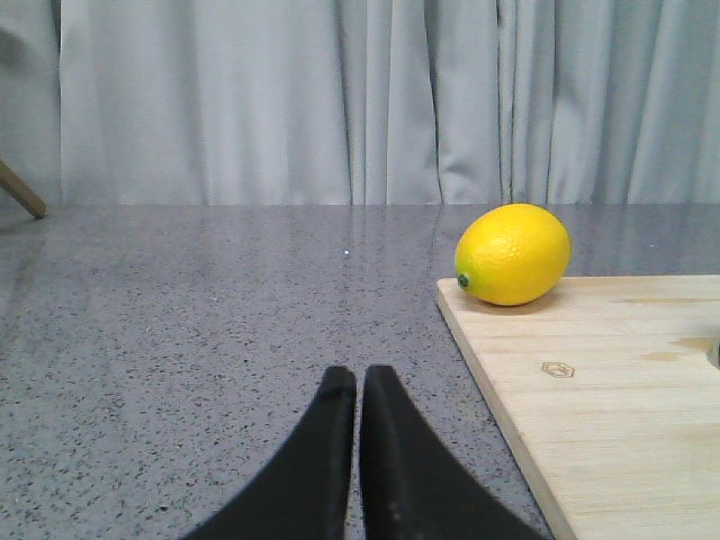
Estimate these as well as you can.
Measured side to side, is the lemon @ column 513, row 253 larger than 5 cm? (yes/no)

Yes.

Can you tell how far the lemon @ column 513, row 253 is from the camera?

It's 35.5 cm away.

